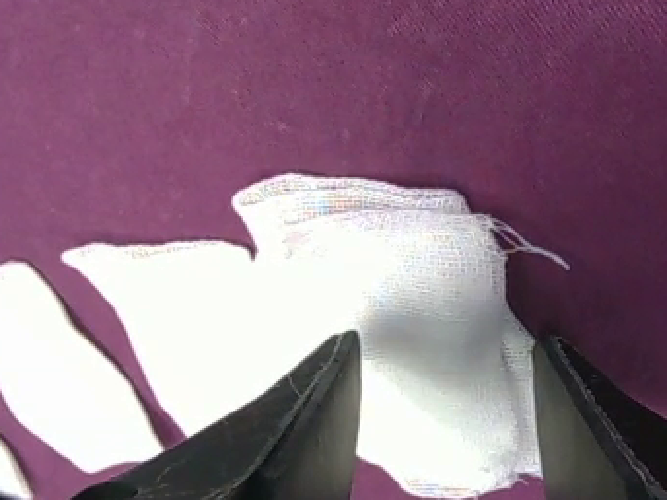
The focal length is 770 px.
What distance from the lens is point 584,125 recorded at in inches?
4.52

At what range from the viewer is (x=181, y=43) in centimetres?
14.1

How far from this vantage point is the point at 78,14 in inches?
5.82

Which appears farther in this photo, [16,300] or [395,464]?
[16,300]

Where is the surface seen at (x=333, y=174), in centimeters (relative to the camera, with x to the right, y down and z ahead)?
(0.0, -1.4, 14.3)

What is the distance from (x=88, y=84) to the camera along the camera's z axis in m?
0.157

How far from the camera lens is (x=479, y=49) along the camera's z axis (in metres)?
0.116

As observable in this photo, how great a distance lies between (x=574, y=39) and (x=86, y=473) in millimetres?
204

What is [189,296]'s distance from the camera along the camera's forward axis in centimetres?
17.9

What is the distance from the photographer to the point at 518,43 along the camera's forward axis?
11.3 centimetres

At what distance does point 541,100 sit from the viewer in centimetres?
11.6

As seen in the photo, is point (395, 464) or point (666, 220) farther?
point (395, 464)

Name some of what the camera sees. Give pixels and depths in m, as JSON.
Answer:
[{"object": "end gauze square", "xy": [409, 296], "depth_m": 0.149}]

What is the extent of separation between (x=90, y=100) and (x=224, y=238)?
0.037 metres

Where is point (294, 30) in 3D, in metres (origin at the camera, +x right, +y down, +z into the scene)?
(-0.006, -0.036, 0.129)

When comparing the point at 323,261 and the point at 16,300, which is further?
the point at 16,300

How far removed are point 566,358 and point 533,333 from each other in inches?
0.73

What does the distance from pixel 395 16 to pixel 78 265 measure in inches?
4.14
